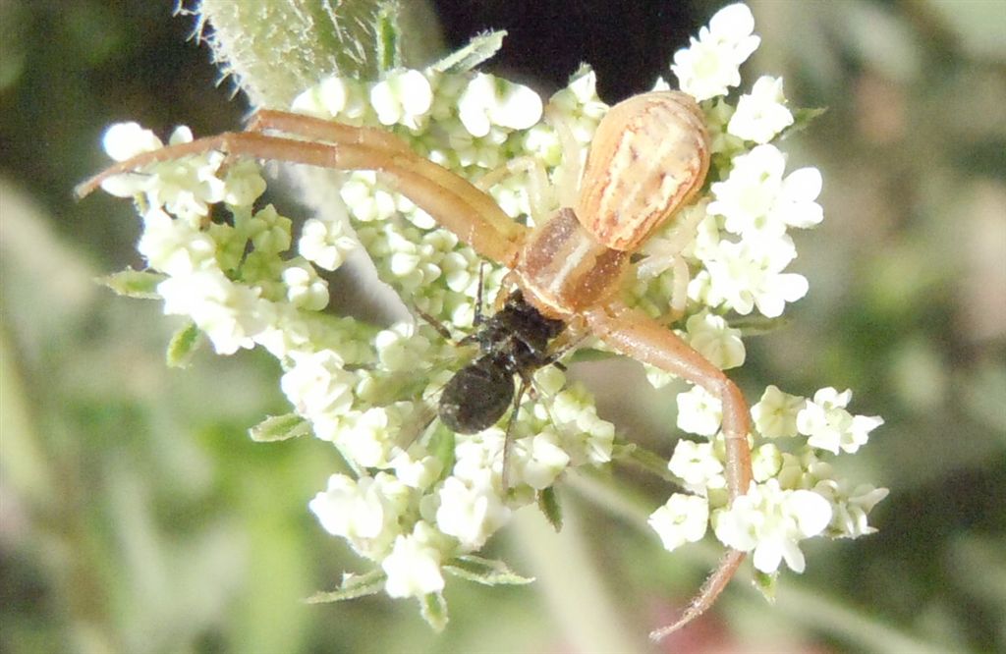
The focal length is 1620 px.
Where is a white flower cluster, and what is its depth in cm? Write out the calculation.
Pixel: (397, 359)
Opposite edges: (297, 101), (474, 548)
Size in the image = sqrt((474 - 297)**2 + (548 - 101)**2) = 481 px
Physical size ~ 1.2 cm
Distance from the camera = focal length * physical size / size in the image = 1620 * 1.2 / 481 = 4.0 cm
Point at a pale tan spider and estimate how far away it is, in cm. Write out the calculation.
Pixel: (554, 247)
Opposite edges: (262, 112), (746, 404)
Size in the image = sqrt((746 - 262)**2 + (404 - 112)**2) = 565 px
Physical size ~ 1.5 cm
Distance from the camera = focal length * physical size / size in the image = 1620 * 1.5 / 565 = 4.3 cm
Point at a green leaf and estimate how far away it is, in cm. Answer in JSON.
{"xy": [485, 572], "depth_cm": 4.0}
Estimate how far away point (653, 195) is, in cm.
4.3
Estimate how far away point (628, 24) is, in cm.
5.3
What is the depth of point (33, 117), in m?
0.056
